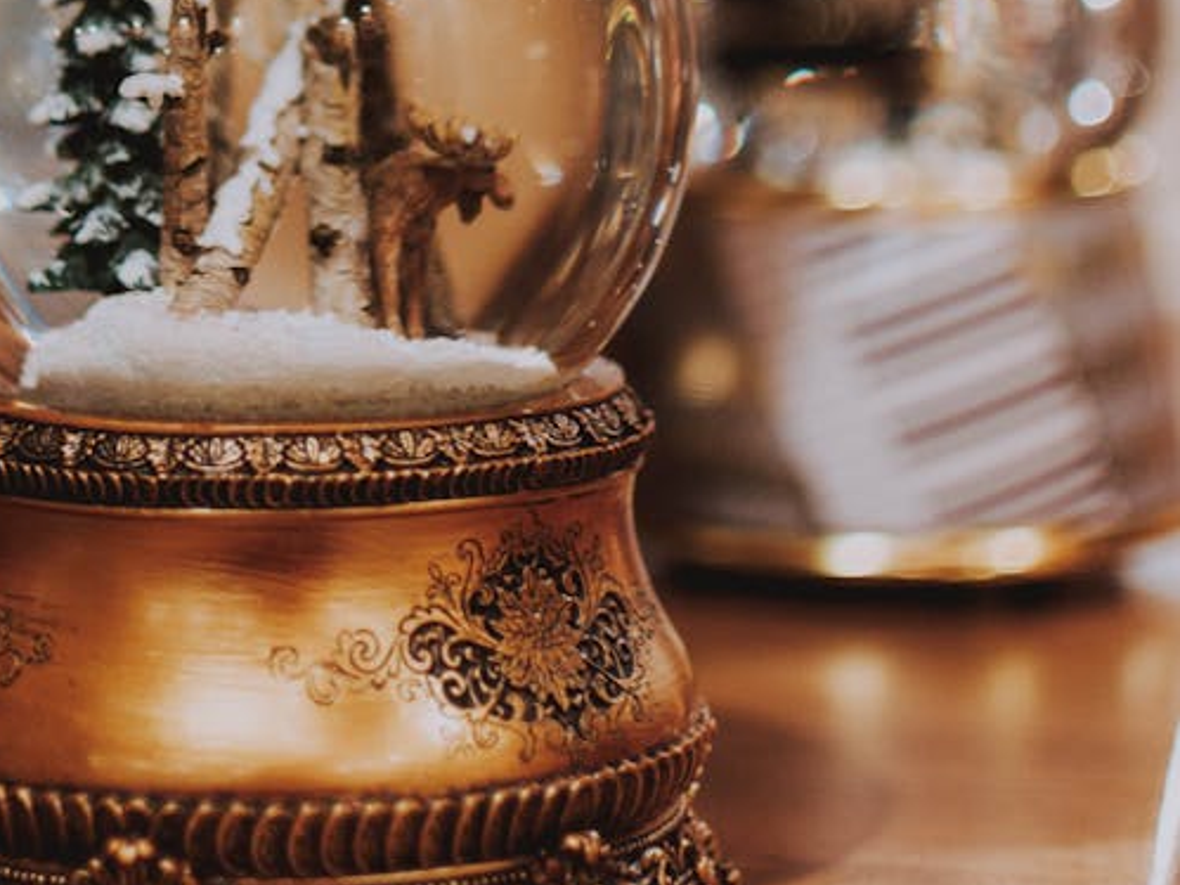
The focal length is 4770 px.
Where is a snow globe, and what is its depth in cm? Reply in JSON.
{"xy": [280, 375], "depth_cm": 53.9}
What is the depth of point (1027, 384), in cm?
75.4
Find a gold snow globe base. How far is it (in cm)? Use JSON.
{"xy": [282, 725], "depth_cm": 52.2}
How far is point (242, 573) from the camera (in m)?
0.53
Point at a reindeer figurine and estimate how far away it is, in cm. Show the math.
Location: (424, 204)
Edges: (381, 323), (462, 121)
Span in pixels = √((462 − 381)² + (323 − 121)²) = 218 px
Physical span ≈ 2.5 cm
Depth = focal length × physical span / span in pixels = 4770 × 2.5 / 218 = 54.7 cm
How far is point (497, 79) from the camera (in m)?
0.56
